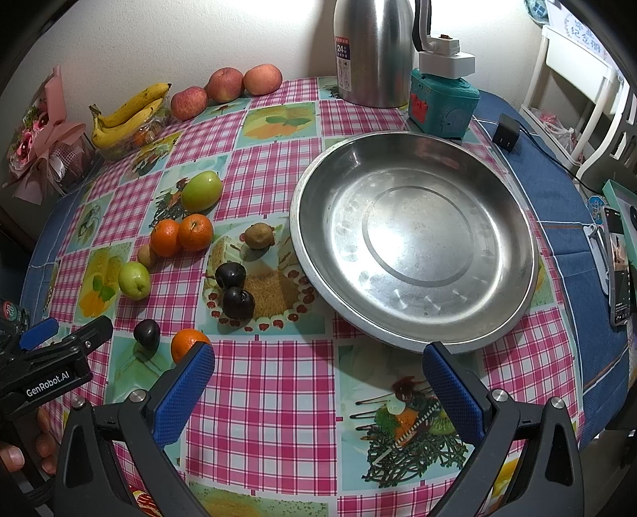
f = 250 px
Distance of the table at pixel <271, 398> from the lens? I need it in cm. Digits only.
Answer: 16.5
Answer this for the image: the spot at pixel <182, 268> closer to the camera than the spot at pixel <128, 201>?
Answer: yes
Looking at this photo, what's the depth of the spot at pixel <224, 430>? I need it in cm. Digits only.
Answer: 15.3
